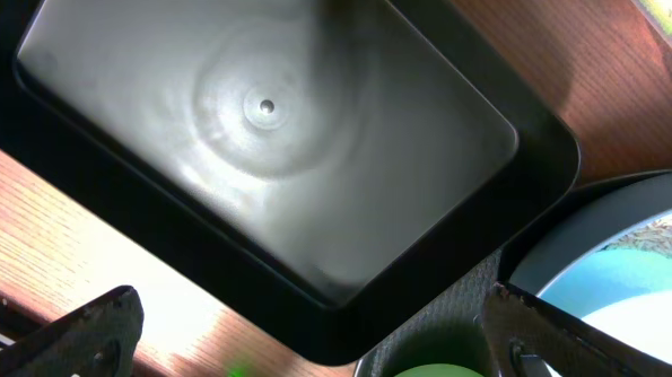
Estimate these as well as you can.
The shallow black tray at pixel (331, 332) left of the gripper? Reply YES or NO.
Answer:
NO.
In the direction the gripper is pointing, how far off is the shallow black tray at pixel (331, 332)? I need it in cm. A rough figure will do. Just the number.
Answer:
10
